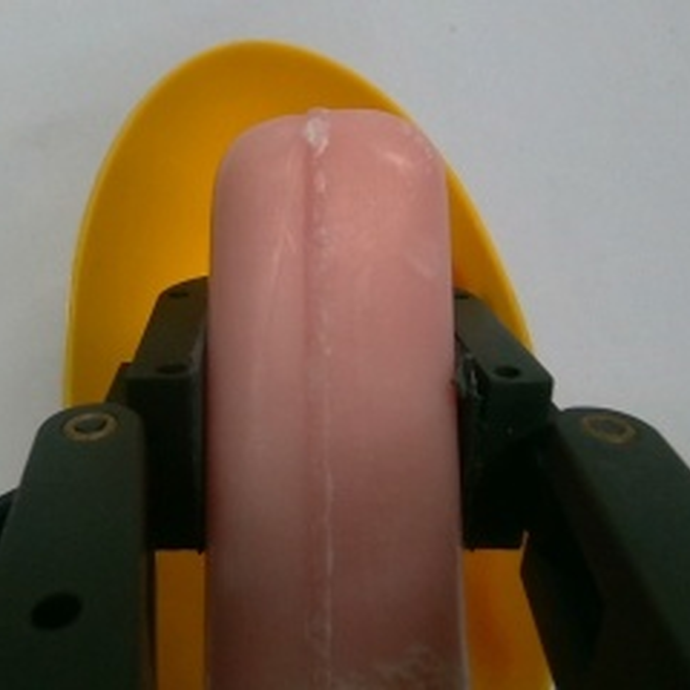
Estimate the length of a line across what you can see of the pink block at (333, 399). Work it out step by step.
Real size ≈ 3.3 cm
Opposite edges: (209, 402), (453, 398)
Size in the image = √((453 − 209)² + (402 − 398)²) = 244 px
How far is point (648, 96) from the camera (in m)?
0.174
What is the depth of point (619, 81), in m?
0.175
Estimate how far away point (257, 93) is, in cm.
11.2
